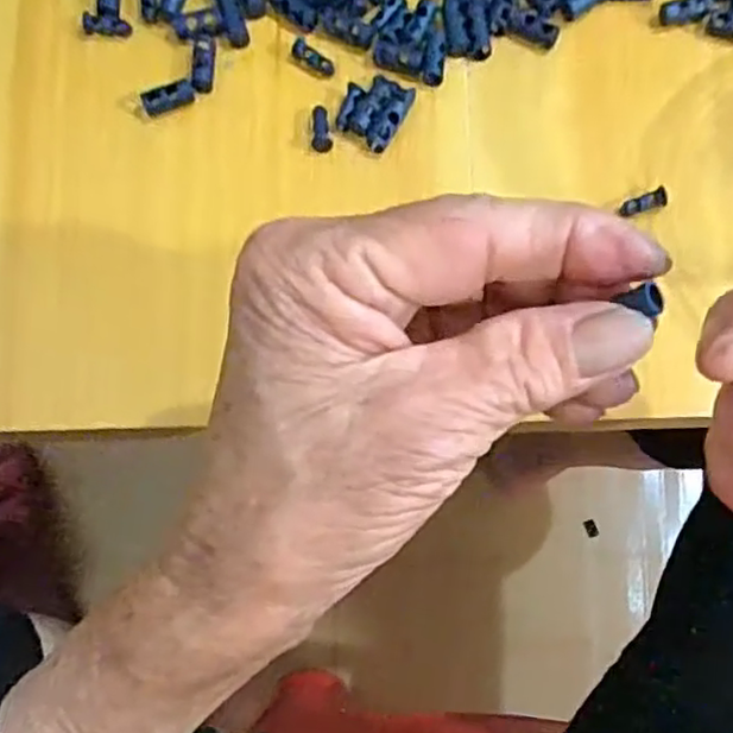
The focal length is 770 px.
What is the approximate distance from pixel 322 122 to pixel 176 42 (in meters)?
0.065

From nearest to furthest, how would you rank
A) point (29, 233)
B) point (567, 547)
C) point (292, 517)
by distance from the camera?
point (292, 517), point (29, 233), point (567, 547)

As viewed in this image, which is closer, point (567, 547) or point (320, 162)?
point (320, 162)

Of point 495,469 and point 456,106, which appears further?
point 495,469

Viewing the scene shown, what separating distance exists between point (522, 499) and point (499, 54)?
50.4cm

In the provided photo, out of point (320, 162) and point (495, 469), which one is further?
point (495, 469)

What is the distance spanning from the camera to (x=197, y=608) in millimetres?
171

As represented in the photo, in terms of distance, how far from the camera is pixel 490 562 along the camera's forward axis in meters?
0.730

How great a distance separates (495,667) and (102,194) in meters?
0.572

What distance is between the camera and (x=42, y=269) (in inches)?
11.75

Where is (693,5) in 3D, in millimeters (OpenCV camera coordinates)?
(125, -133, 311)

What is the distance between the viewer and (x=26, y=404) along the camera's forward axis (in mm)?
287

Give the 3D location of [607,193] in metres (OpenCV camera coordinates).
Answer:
(0.090, -0.061, 0.292)

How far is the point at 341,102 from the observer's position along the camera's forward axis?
308 mm

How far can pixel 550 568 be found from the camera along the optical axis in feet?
2.377

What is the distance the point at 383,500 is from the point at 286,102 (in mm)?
196

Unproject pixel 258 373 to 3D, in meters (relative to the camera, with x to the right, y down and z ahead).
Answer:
(-0.022, 0.003, 0.166)

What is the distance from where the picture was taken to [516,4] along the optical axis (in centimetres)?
31.4

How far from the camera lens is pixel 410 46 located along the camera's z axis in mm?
312

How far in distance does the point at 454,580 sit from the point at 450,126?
520mm

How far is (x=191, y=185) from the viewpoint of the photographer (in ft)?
0.998

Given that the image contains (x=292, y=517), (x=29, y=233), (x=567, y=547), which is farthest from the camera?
(x=567, y=547)

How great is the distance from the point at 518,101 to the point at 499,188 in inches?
1.38
